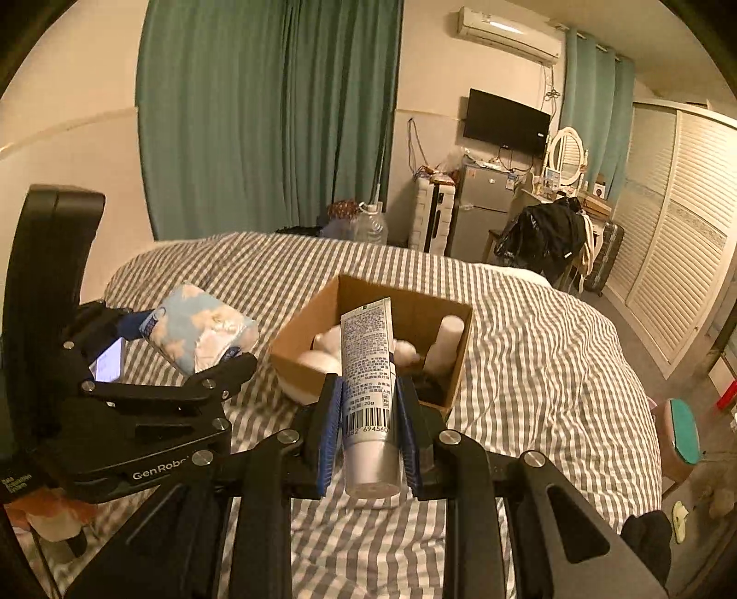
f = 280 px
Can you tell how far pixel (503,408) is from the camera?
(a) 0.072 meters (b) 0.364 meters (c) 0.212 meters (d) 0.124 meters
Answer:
b
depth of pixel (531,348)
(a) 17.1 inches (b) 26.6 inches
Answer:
a
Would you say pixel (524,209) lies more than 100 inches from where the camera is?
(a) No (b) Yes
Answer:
a
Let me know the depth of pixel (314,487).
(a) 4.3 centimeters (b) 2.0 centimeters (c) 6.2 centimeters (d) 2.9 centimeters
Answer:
c
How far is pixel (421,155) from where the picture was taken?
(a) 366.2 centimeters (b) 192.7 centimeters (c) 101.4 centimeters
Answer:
b
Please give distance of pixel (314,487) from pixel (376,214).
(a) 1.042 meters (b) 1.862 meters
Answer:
b
